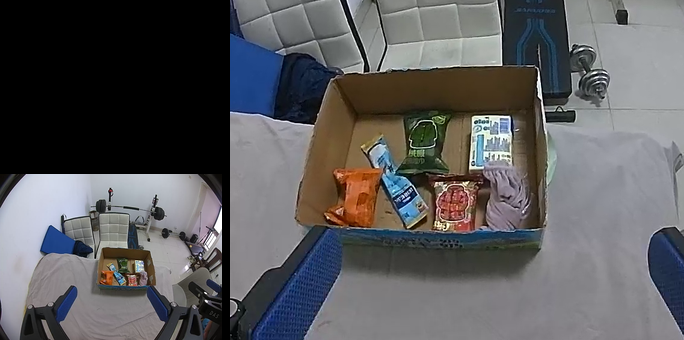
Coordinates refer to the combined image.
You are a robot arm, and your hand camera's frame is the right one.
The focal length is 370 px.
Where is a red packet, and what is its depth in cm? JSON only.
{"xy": [454, 202], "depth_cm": 52.0}
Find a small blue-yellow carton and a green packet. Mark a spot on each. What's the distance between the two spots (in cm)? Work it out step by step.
Small blue-yellow carton: at (491, 139), depth ≈ 54.8 cm
Green packet: at (428, 139), depth ≈ 57.0 cm
Gap in the image plane ≈ 9.9 cm
Depth gap = 57.0 − 54.8 = 2.2 cm
Total distance = √(gap in the image plane² + depth gap²) = √(9.9² + 2.2²) = 10.1 cm
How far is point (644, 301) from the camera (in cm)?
43.8
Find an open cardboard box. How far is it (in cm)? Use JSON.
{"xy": [316, 148], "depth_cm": 51.0}
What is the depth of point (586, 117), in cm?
150.6
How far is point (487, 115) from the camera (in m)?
0.573
